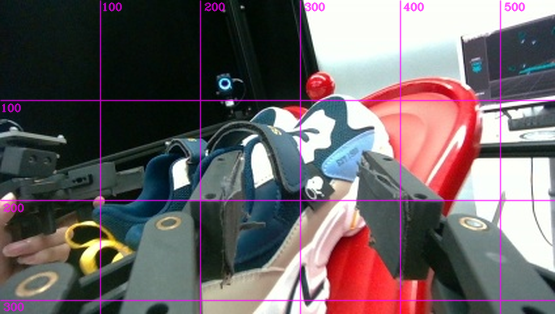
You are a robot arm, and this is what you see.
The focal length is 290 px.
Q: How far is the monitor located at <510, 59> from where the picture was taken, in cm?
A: 117.9 cm
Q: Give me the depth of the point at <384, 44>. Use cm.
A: 146.3 cm
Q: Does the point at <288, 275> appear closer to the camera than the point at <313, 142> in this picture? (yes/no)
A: yes
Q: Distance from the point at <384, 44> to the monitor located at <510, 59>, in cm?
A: 53.8 cm
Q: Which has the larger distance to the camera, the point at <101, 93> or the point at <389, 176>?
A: the point at <101, 93>
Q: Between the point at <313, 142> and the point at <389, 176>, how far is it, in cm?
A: 11.2 cm
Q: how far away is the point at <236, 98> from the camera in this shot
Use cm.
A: 143.5 cm
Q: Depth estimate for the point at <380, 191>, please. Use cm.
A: 8.6 cm
